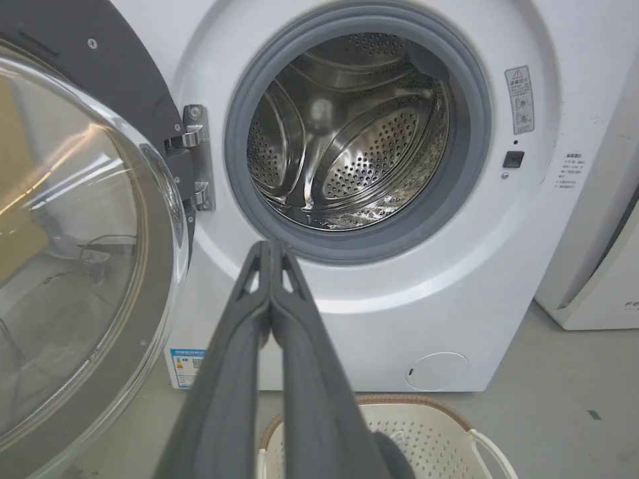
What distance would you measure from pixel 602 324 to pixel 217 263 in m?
0.94

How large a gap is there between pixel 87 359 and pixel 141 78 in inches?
10.51

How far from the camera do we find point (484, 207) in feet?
1.56

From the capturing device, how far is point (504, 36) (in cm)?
36.8

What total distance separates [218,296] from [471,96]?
42.9 cm

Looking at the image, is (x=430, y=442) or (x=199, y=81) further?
(x=430, y=442)

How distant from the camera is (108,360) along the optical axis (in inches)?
11.43

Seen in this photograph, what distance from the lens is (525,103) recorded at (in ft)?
1.34

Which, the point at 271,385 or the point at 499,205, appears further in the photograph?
the point at 271,385

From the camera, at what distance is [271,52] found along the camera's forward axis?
1.156 feet

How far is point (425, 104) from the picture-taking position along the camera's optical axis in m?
0.67

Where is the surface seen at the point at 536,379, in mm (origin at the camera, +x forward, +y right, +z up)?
(735, 455, -297)

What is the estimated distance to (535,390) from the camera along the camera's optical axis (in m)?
0.71

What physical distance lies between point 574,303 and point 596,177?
0.971 feet

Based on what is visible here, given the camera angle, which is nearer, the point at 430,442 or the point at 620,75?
the point at 620,75

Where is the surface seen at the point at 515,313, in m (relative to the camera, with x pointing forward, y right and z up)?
(0.558, 0.311, -0.119)

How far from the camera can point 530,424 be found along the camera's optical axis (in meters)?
0.64

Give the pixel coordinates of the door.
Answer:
(8, 252)
